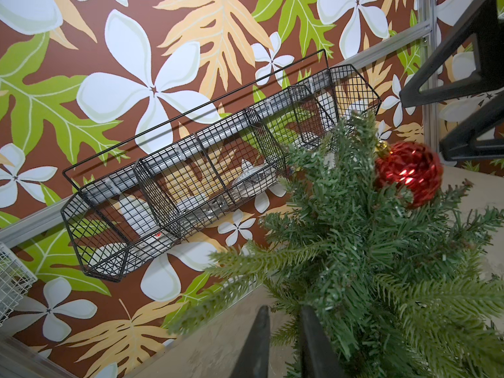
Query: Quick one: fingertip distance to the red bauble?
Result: 14.5 cm.
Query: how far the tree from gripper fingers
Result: 13.3 cm.
